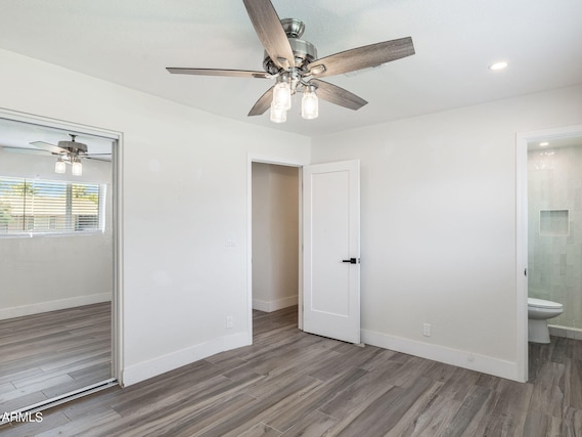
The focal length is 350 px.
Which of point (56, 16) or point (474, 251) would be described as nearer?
point (56, 16)

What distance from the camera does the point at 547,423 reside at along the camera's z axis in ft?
7.97

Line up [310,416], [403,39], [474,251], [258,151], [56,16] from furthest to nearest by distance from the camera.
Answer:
[258,151]
[474,251]
[310,416]
[56,16]
[403,39]

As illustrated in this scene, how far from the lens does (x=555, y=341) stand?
160 inches

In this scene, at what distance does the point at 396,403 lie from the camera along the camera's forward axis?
8.93ft

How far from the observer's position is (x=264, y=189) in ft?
18.2

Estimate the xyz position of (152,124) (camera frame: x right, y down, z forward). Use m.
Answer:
(-1.24, -0.84, 3.19)

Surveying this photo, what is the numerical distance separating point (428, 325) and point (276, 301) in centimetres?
253

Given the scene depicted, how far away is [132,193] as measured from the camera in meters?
3.04

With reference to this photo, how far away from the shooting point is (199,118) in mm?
3560

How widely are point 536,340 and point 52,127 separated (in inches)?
205

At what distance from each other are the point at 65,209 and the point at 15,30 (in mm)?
1394

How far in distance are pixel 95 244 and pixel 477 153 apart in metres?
3.57

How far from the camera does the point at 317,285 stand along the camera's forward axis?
4.38 metres

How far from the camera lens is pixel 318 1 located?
69.0 inches

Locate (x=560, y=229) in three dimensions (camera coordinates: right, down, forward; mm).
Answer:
(3369, 141, 4367)

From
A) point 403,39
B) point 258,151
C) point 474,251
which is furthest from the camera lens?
point 258,151

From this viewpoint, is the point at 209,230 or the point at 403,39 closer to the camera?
the point at 403,39

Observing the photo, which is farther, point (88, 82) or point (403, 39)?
point (88, 82)

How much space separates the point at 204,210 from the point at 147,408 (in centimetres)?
178

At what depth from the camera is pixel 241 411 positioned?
8.55 feet

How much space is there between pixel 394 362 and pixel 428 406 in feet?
2.75

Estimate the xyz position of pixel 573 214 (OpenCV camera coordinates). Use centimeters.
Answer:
(345, -5, 425)
